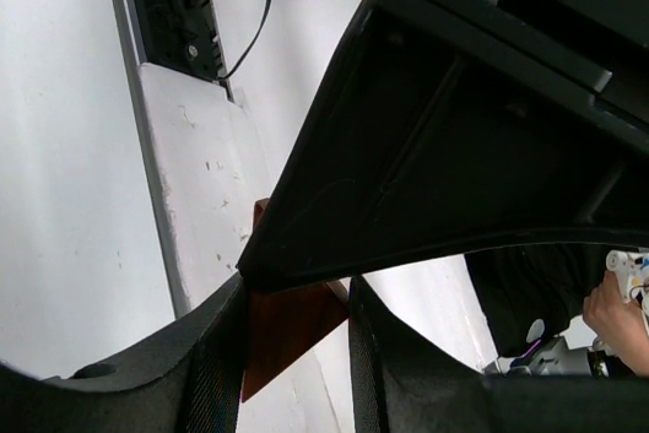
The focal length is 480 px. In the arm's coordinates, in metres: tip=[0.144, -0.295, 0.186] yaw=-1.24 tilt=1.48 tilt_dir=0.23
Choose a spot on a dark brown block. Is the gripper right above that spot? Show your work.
Dark brown block: at (288, 331)
Where the gripper would land: (298, 283)
Error right in the picture ~ -0.005 m
Error up in the picture ~ -0.017 m
Picture right, in the arm's axes = (cos(yaw), sin(yaw)) = (cos(-1.24), sin(-1.24)) = (0.325, -0.946)
Picture up, in the arm's axes = (-sin(yaw), cos(yaw)) = (0.946, 0.325)
Move = error right * picture right + error up * picture up = -0.005 * (0.325, -0.946) + (-0.017) * (0.946, 0.325) = (-0.018, -0.001) m
Goal = tip + move = (0.144, -0.295) + (-0.018, -0.001) = (0.126, -0.296) m
Distance to move = sqrt((-0.018)**2 + (-0.001)**2) = 0.018 m
Lined up (within 0.02 m)? 0.018 < 0.02, so yes
